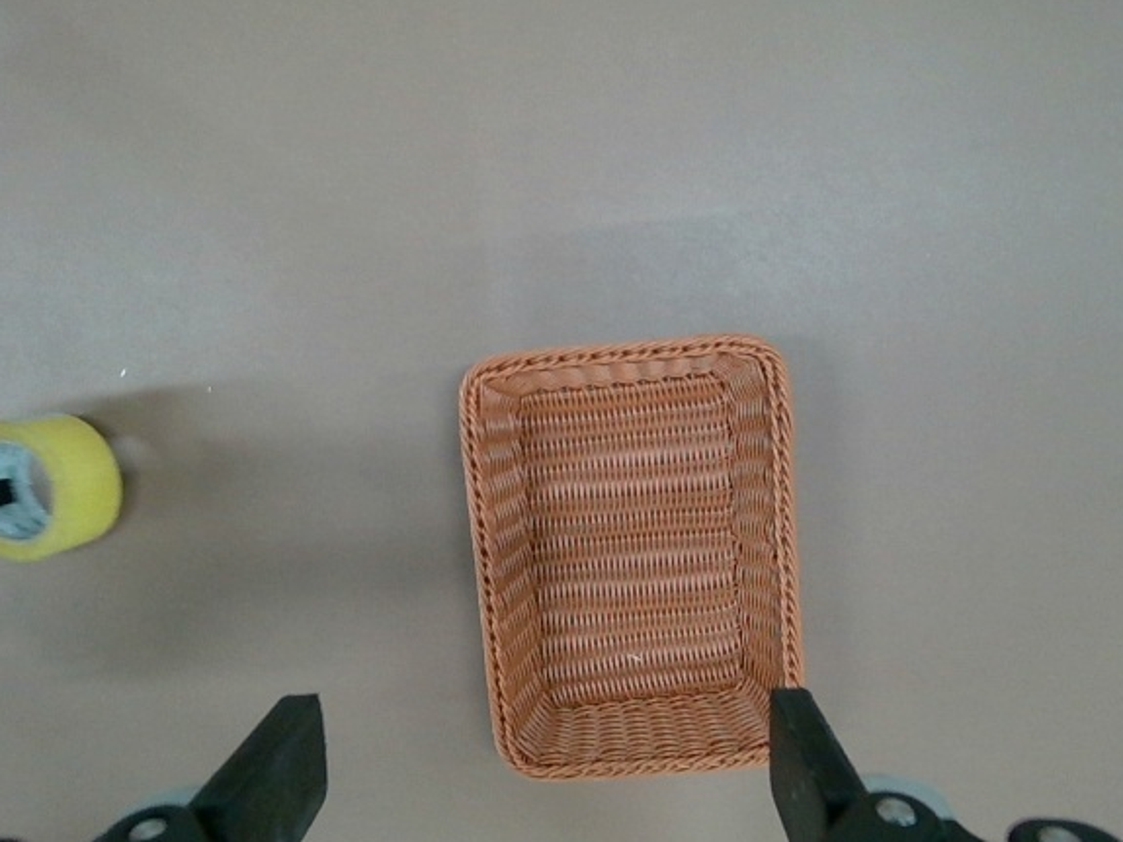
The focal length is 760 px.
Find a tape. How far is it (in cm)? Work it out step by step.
Position in the image: (55, 485)
Edge pixels: (46, 419), (46, 555)
Size in pixels = 555 - 419 = 136 px
Actual size ~ 10.5 cm
Distance = focal length * actual size / size in pixels = 760 * 10.5 / 136 = 58.7 cm
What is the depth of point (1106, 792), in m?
0.646
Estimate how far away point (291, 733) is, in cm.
13.2
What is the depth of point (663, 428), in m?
0.616
